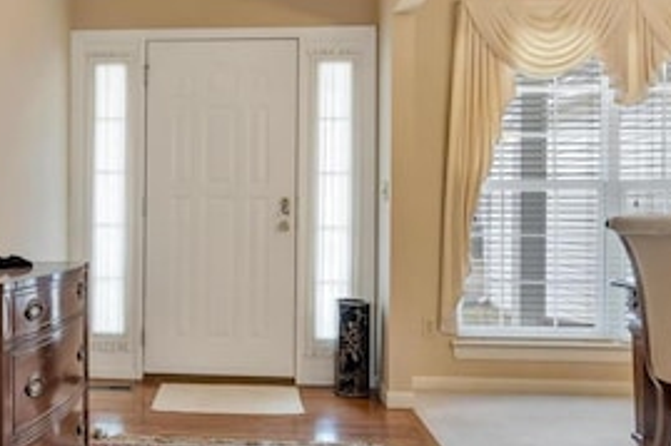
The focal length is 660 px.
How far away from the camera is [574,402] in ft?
13.1

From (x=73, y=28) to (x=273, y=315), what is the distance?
2125 mm

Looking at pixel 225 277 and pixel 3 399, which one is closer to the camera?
pixel 3 399

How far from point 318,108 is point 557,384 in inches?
84.0

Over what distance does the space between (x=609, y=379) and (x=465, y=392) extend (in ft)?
2.75

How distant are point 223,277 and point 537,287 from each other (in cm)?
187

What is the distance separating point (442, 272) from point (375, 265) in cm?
40

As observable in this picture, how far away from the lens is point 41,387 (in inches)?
70.6

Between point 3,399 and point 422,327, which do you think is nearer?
point 3,399

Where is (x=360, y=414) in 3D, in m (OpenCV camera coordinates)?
(0.09, 0.98, 3.48)

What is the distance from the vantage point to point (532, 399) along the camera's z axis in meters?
3.99

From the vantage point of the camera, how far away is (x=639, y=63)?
412 centimetres

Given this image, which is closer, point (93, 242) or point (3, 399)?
point (3, 399)

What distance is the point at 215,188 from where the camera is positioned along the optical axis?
3.89 metres

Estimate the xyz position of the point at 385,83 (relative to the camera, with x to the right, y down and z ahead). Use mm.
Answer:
(235, -783, 3778)

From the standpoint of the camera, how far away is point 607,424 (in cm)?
360

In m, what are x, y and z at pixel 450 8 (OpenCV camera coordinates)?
(0.62, -1.26, 4.04)

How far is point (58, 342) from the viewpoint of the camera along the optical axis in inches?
77.0

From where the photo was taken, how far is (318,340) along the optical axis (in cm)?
400

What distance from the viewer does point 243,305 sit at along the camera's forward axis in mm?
3953

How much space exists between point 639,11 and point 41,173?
11.4 ft
